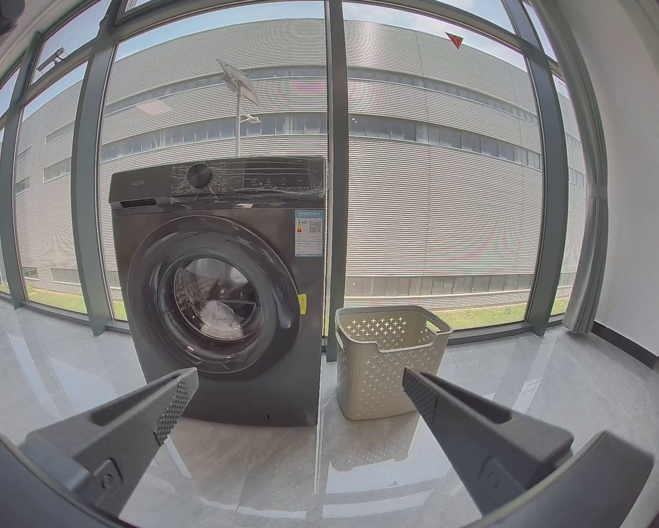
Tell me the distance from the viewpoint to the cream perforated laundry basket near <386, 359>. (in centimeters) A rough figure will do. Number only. 65
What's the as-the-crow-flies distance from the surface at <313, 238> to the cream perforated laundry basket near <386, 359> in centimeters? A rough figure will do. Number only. 43
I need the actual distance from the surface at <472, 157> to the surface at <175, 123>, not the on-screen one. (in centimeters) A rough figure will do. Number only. 163
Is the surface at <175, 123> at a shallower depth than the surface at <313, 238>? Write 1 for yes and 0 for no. 0
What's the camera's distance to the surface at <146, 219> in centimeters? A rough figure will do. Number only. 44
